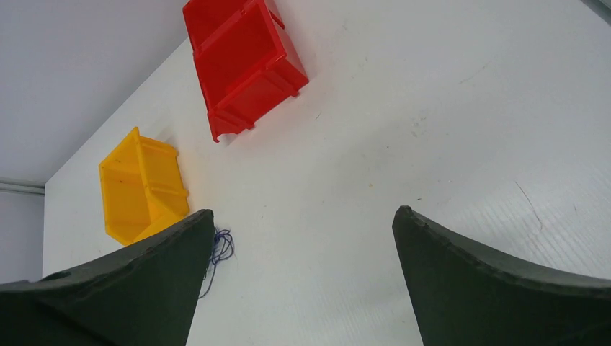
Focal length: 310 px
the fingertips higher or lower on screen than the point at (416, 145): lower
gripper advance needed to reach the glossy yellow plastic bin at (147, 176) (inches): 8.7
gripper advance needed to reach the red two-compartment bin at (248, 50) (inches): 14.7
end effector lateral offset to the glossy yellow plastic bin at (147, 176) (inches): left: 9.6
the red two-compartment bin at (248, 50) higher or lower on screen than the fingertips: higher
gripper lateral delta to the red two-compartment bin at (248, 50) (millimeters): left: 87
